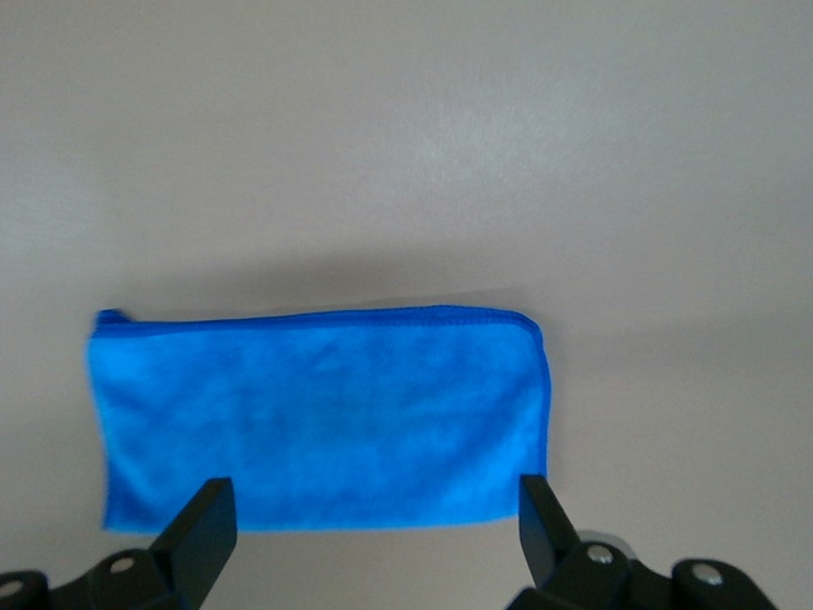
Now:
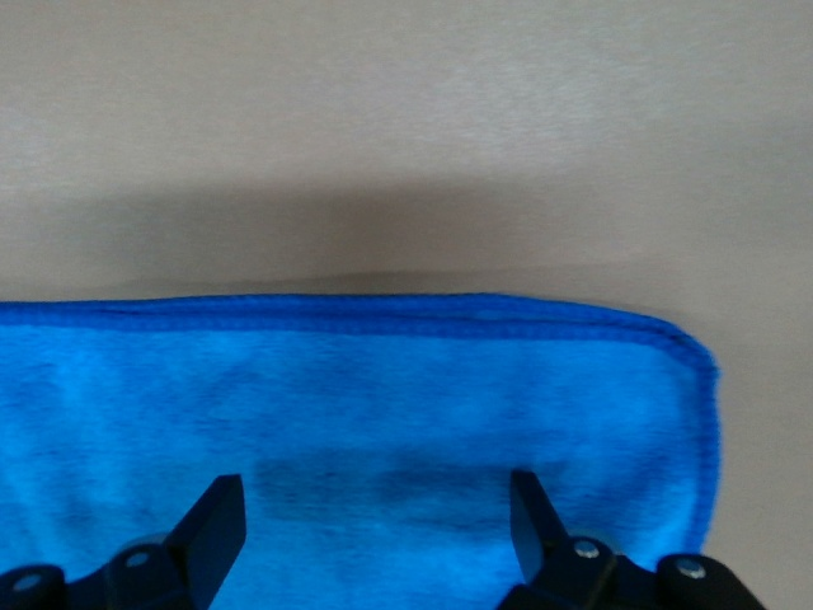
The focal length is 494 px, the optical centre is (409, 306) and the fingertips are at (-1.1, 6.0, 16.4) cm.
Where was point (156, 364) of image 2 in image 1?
[291, 345]
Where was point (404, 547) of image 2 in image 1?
[410, 429]
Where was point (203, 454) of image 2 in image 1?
[311, 389]
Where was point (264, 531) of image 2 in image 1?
[342, 427]
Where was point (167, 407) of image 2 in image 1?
[295, 366]
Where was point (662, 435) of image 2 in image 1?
[526, 367]
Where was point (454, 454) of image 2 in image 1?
[430, 382]
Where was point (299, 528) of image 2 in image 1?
[359, 424]
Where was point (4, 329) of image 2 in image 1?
[219, 332]
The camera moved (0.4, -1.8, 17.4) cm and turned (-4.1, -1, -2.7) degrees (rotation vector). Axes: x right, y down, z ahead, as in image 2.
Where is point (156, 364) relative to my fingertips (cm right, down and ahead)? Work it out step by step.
In image 1: (291, 345)
Lens distortion: small
With the camera's turn undone = (291, 345) rotated by (4.1, 1, 2.7) degrees = (300, 304)
Shift in x = 300 - 156 = 144 px
Pixels from centre = 300 - 409 = -109 px
Depth = (focal length × move right - pixels from centre × move ahead) / shift = (494 × 0.4 - (-109) × 17.4) / 144 = (197.6 - (-1896.6)) / 144 = 2094.2 / 144 = 14.5 cm
Right of the camera = (x - centre x) × depth / focal length = (156 - 409) × 14.5 / 494 = -7.4 cm
Down from the camera = (y - centre y) × depth / focal length = (364 - 306) × 14.5 / 494 = 1.7 cm
From the fingertips = (right, down, depth) - fingertips = (-7.4, 1.7, 14.5) - (-1.1, 6.0, 16.4) = (-6.3, -4.3, -1.9) cm
Between the fingers? no
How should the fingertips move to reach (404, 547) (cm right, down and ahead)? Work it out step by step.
In image 1: (410, 429)
Lens distortion: small
With the camera's turn undone = (410, 429) rotated by (4.1, 1, 2.7) degrees = (414, 392)
Shift in y = 392 - 547 = -155 px
Pixels from centre = 392 - 306 = 86 px
Depth = (focal length × move down - pixels from centre × move ahead) / shift = (494 × (-1.8) - 86 × 17.4) / (-155) = (-889.2 - 1496.4) / (-155) = -2385.6 / (-155) = 15.4 cm
Right of the camera = (x - centre x) × depth / focal length = (404 - 409) × 15.4 / 494 = -0.2 cm
Down from the camera = (y - centre y) × depth / focal length = (547 - 306) × 15.4 / 494 = 7.5 cm
From the fingertips = (right, down, depth) - fingertips = (-0.2, 7.5, 15.4) - (-1.1, 6.0, 16.4) = (0.9, 1.5, -1.0) cm
Between the fingers? maybe
